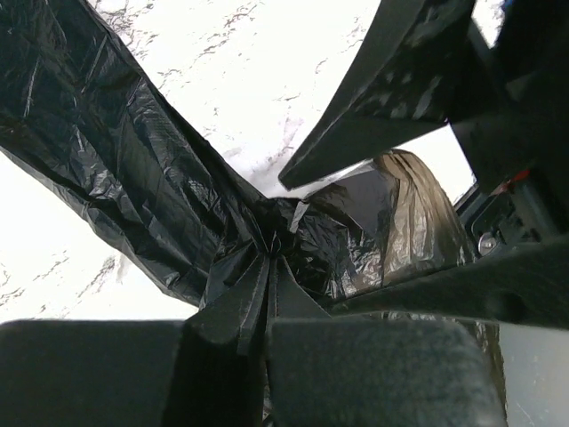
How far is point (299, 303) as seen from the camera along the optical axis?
9.1 cm

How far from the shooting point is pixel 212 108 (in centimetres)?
25.5

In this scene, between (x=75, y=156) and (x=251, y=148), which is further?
(x=251, y=148)

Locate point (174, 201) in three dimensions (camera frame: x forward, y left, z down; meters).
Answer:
(0.167, 0.054, -0.008)

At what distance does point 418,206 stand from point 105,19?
0.23 meters

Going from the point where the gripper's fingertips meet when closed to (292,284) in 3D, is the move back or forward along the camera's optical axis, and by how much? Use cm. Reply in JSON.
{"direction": "back", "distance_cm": 4.2}

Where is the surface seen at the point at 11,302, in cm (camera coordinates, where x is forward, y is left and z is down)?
(20.8, 16.7, 5.1)

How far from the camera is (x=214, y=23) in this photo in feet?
0.83

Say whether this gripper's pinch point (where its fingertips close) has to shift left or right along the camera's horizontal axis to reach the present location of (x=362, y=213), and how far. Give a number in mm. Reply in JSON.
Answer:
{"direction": "right", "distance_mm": 49}

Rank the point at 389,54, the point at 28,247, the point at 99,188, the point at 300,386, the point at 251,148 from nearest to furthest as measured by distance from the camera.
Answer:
the point at 300,386 → the point at 389,54 → the point at 99,188 → the point at 28,247 → the point at 251,148

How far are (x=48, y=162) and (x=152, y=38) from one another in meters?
0.11

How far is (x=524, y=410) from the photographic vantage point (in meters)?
0.45

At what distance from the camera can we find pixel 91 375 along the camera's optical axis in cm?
3.0

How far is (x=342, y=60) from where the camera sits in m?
0.30

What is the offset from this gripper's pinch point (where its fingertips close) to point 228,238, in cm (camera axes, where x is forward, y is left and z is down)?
(0.6, 1.9, -0.9)

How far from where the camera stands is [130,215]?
176 millimetres

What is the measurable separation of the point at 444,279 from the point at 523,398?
1.616ft

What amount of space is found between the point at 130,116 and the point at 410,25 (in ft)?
0.44

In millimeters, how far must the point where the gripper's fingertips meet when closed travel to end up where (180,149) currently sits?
67

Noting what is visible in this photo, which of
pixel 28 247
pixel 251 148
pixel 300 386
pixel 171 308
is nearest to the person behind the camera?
pixel 300 386

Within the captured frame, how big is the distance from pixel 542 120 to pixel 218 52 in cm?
22.5

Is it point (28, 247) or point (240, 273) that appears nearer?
point (240, 273)

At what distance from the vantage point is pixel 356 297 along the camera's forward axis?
12.9cm

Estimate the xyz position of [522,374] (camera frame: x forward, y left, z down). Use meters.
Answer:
(0.444, -0.303, 0.201)

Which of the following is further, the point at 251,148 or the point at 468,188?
the point at 468,188

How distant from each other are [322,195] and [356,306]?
0.08 meters

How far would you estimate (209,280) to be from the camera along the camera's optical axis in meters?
0.16
